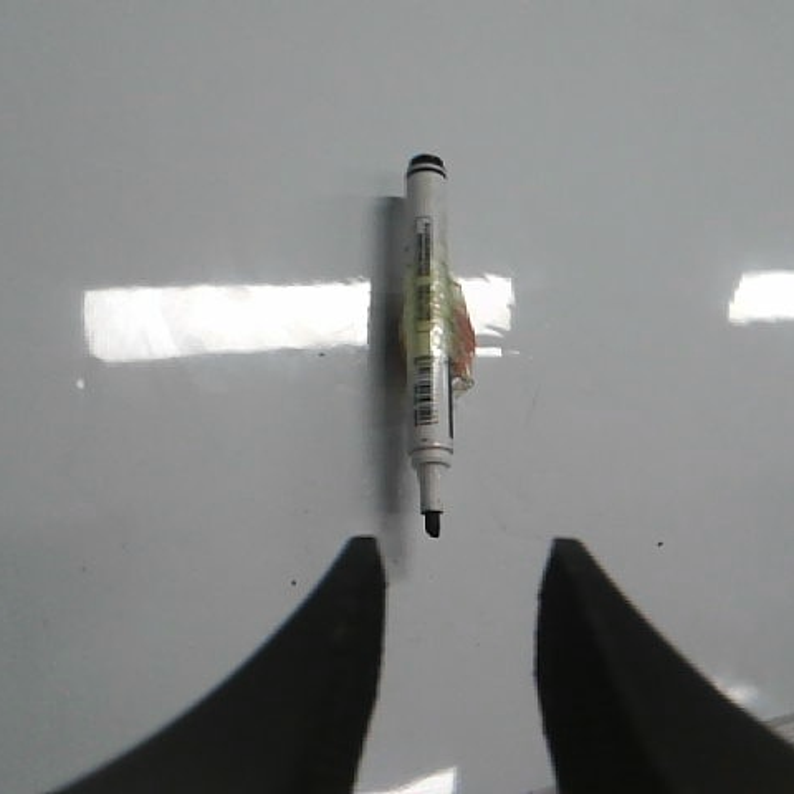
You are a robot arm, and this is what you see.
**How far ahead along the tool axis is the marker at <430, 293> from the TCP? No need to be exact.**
16 cm

